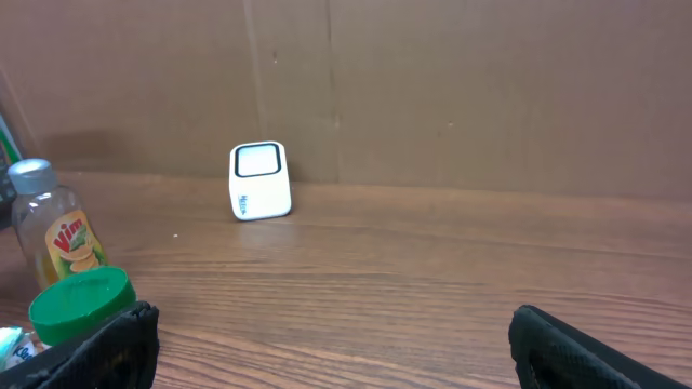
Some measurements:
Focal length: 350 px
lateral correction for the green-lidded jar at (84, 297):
left
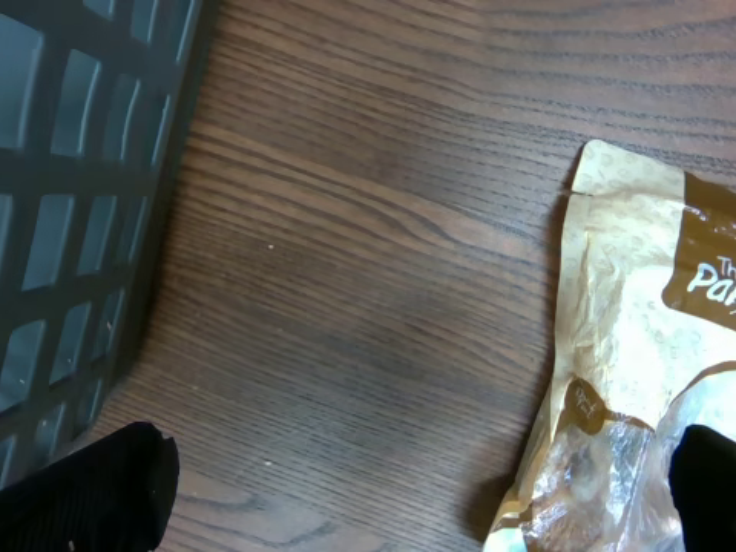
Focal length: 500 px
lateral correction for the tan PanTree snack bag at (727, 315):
right
